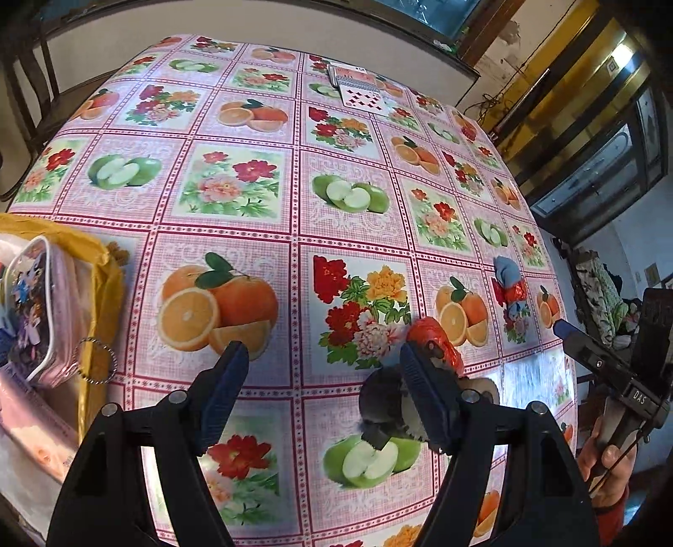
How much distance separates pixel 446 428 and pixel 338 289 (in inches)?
6.17

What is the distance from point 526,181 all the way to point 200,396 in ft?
5.97

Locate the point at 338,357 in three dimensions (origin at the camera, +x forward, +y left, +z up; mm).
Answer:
(190, -11, -61)

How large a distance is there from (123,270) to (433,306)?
279mm

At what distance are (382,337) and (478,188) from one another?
13.80 inches

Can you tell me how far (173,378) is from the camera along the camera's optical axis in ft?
0.47

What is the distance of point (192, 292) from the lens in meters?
0.17

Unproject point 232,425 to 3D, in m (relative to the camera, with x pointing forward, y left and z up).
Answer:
(0.146, 0.061, -0.100)

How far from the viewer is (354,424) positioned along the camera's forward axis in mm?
171

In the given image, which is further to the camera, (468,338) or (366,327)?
(468,338)

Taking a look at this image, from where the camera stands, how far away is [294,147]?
26.5cm

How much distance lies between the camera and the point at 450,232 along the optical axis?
29.4cm

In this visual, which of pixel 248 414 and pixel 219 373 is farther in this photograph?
pixel 248 414

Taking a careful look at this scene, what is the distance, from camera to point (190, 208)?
19.8cm

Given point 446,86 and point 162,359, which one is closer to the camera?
point 162,359

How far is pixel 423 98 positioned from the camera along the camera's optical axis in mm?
475

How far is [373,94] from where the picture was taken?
14.75 inches

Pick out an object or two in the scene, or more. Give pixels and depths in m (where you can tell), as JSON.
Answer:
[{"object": "crumpled red plastic bag", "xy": [433, 339]}, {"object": "tabletop", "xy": [253, 202], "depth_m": 0.219}]
